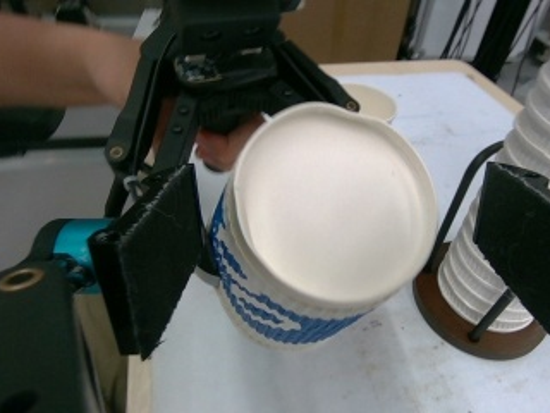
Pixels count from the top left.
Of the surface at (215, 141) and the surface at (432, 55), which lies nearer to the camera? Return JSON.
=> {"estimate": "surface at (215, 141)"}
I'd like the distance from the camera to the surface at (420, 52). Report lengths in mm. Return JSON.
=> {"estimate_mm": 1939}
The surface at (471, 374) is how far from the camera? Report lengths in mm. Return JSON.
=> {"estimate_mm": 252}
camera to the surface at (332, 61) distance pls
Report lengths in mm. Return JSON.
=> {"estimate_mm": 1994}
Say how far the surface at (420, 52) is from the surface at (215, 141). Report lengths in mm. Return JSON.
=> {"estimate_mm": 2057}
